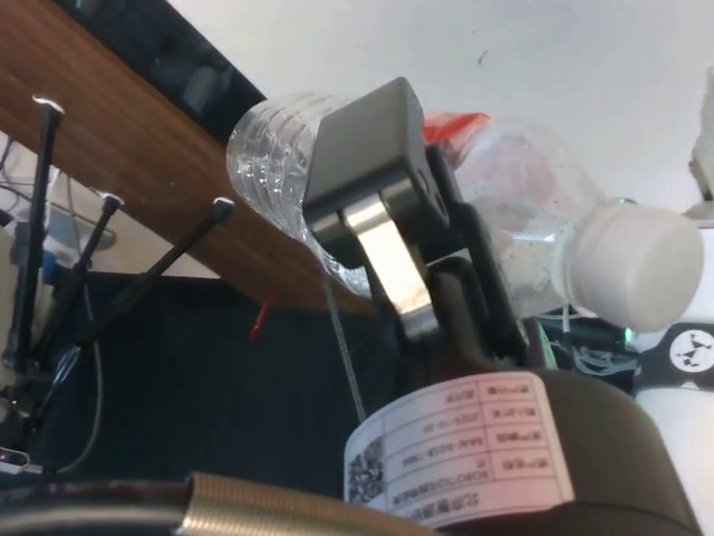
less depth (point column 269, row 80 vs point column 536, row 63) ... point column 536, row 63
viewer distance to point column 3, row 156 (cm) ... 117.2
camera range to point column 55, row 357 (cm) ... 93.9
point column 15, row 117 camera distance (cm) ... 96.0
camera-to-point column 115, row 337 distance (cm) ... 155.7
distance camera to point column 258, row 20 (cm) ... 55.2
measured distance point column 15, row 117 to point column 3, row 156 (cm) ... 24.7
